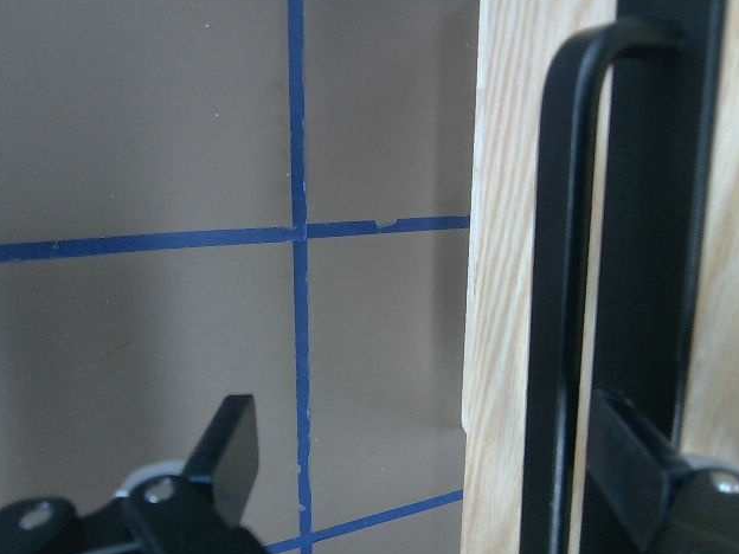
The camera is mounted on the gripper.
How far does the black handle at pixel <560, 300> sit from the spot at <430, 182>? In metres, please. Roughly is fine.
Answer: 0.27
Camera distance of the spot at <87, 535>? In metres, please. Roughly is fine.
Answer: 0.10
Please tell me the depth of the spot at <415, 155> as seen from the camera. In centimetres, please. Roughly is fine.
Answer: 37
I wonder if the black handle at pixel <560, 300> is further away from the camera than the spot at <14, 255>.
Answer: No.
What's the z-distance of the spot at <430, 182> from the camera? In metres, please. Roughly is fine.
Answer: 0.38
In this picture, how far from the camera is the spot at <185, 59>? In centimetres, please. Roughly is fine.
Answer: 31
